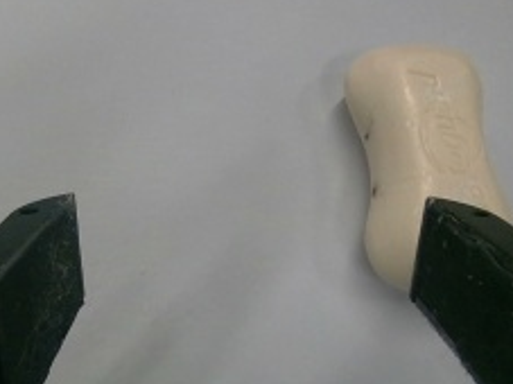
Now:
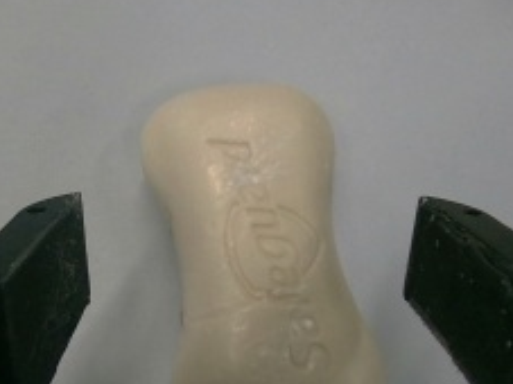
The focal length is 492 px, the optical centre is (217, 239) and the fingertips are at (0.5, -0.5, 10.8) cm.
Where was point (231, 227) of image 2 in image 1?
[424, 125]
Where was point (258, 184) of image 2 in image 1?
[442, 101]
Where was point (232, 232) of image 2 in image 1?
[424, 129]
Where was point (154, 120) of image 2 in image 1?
[362, 59]
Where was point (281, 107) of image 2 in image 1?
[455, 58]
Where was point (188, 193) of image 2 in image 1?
[391, 102]
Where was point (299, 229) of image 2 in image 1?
[469, 132]
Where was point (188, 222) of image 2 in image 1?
[389, 122]
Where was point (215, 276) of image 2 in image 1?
[412, 154]
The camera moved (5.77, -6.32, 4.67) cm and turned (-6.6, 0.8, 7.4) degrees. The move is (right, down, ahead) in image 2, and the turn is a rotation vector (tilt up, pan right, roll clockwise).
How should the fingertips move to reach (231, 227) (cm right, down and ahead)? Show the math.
Match in image 1: (424, 125)
Lens distortion: small
With the camera's turn undone = (424, 125) rotated by (6.6, -0.8, -7.4) degrees = (403, 38)
Parallax in y = 38 - 227 = -189 px
Pixels from centre = 38 - 239 = -201 px
Depth = (focal length * move down - pixels from centre * move ahead) / parallax = (492 * (-6.32) - (-201) * 4.67) / (-189) = (-3109.44 - (-938.67)) / (-189) = -2170.77 / (-189) = 11.5 cm
Right of the camera = (x - centre x) * depth / focal length = (231 - 217) * 11.5 / 492 = 0.3 cm
Down from the camera = (y - centre y) * depth / focal length = (227 - 239) * 11.5 / 492 = -0.3 cm
From the fingertips = (right, down, depth) - fingertips = (0.3, -0.3, 11.5) - (0.5, -0.5, 10.8) = (-0.2, 0.2, 0.7) cm
Is that point where the fingertips would close? maybe
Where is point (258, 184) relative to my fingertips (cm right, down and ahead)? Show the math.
Match in image 1: (442, 101)
Lens distortion: small
With the camera's turn undone = (442, 101) rotated by (6.6, -0.8, -7.4) degrees = (419, 10)
Parallax in y = 10 - 184 = -174 px
Pixels from centre = 10 - 239 = -229 px
Depth = (focal length * move down - pixels from centre * move ahead) / parallax = (492 * (-6.32) - (-229) * 4.67) / (-174) = (-3109.44 - (-1069.43)) / (-174) = -2040.01 / (-174) = 11.7 cm
Right of the camera = (x - centre x) * depth / focal length = (258 - 217) * 11.7 / 492 = 1.0 cm
Down from the camera = (y - centre y) * depth / focal length = (184 - 239) * 11.7 / 492 = -1.3 cm
From the fingertips = (right, down, depth) - fingertips = (1.0, -1.3, 11.7) - (0.5, -0.5, 10.8) = (0.5, -0.8, 0.9) cm
Is that point where the fingertips would close? maybe
